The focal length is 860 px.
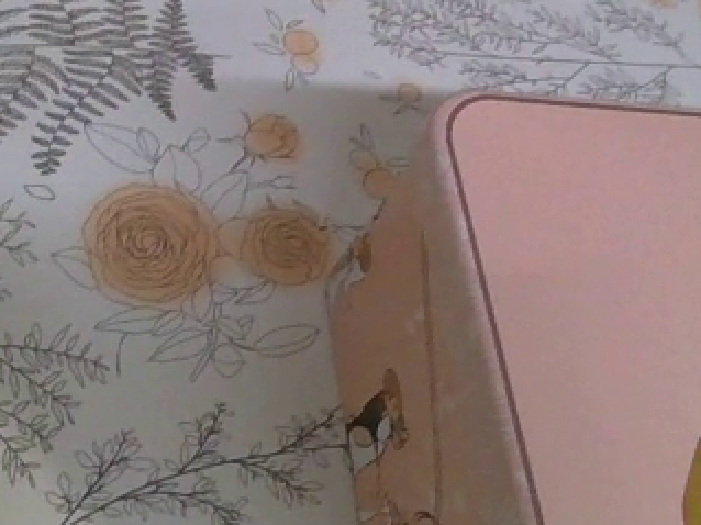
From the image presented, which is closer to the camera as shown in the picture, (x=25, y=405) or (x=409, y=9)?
(x=25, y=405)

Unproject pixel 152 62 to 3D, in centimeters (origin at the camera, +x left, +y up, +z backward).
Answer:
(6.6, 6.7, -27.7)

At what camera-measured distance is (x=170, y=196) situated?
257 millimetres

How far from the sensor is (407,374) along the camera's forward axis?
204 millimetres

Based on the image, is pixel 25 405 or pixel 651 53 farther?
pixel 651 53

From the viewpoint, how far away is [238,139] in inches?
10.85

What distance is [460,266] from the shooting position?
0.586 ft

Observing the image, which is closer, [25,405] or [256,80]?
[25,405]

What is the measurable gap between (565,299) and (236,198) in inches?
4.68

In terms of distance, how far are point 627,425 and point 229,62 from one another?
178 mm

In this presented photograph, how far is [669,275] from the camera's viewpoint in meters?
0.193

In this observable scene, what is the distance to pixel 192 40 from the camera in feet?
0.942

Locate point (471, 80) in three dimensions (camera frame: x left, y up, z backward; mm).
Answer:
(-45, 68, -323)

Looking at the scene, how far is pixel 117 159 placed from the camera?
0.257 m

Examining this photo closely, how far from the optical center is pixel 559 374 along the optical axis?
0.564ft

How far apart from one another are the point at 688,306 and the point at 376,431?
0.259ft

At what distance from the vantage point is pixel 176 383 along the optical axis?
23.4 cm

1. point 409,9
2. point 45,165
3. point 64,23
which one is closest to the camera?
point 45,165

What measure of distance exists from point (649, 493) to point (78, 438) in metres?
0.133

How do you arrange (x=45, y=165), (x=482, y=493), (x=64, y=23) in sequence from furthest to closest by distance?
(x=64, y=23)
(x=45, y=165)
(x=482, y=493)

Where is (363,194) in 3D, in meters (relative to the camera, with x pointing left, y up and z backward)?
(-0.004, 0.023, -0.282)

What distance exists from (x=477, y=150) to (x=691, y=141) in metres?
0.059

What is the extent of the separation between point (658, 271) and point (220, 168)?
0.134m
